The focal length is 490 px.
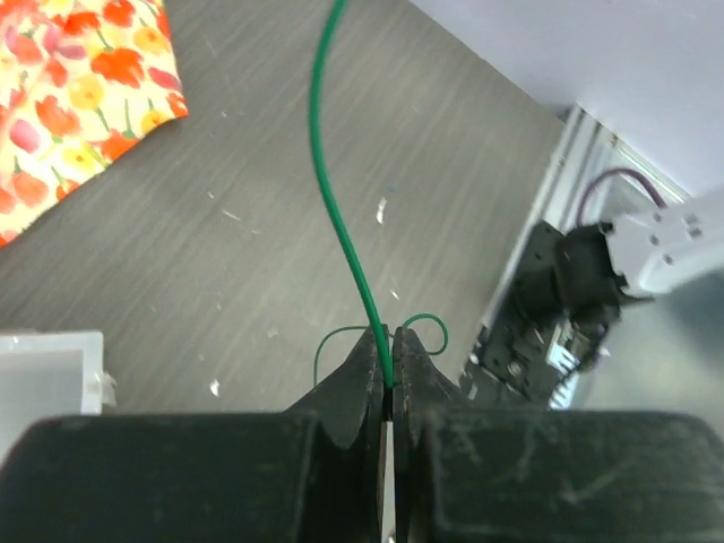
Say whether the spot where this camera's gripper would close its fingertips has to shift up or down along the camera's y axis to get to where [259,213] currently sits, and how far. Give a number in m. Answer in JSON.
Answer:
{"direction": "up", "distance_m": 0.073}

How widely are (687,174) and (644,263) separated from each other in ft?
1.338

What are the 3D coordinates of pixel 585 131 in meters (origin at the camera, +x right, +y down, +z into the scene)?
(0.309, -0.193, 0.654)

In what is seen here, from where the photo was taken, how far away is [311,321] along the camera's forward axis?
0.449m

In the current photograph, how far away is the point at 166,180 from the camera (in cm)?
44.6

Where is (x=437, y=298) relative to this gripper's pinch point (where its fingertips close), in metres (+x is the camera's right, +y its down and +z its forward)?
(0.070, 0.009, 0.351)

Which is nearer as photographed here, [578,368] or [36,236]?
[36,236]

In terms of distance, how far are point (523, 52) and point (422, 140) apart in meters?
0.212

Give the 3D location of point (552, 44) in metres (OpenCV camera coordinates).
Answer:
(0.244, -0.290, 0.606)

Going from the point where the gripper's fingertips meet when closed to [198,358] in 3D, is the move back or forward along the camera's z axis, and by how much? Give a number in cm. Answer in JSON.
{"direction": "forward", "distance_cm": 26.0}

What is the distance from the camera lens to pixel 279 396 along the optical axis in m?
0.421

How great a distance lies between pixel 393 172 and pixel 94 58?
0.291m

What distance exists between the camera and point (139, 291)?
411 mm

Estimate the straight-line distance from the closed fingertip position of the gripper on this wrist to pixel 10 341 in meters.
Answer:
0.268

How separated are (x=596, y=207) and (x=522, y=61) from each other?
0.217 metres

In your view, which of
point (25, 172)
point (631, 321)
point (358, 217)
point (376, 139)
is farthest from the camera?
point (631, 321)

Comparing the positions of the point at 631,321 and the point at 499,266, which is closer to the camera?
the point at 499,266

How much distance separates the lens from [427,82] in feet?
1.918

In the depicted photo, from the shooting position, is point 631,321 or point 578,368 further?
point 631,321

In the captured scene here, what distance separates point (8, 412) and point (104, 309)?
9.2 cm

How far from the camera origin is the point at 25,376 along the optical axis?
1.196ft

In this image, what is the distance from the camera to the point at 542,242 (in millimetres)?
560

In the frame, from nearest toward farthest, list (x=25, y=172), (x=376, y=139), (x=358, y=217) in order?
(x=25, y=172), (x=358, y=217), (x=376, y=139)

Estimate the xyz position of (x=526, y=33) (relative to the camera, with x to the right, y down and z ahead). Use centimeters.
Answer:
(21.0, -30.3, 60.6)

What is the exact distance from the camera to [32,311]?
382 mm

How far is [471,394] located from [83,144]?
41.4cm

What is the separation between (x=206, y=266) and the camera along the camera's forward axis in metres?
0.434
